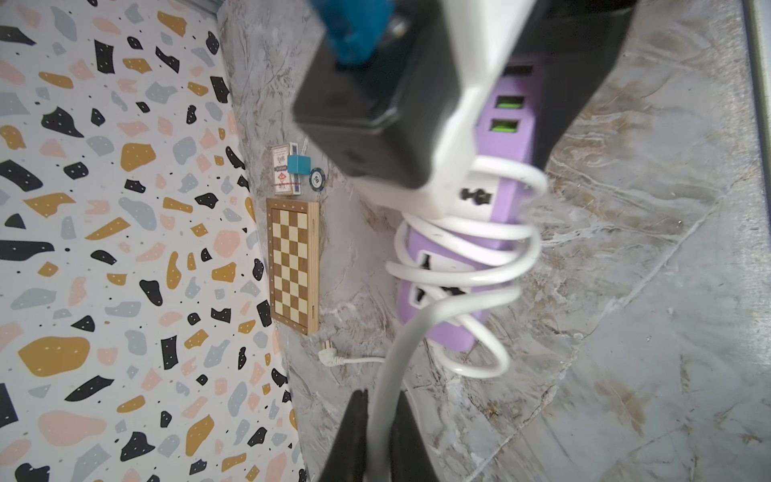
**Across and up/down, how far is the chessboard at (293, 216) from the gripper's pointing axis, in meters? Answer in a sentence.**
The gripper should go 0.161 metres to the left and 0.084 metres down.

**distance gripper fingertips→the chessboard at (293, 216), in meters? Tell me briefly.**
The chessboard sits 0.446 metres from the gripper's fingertips.

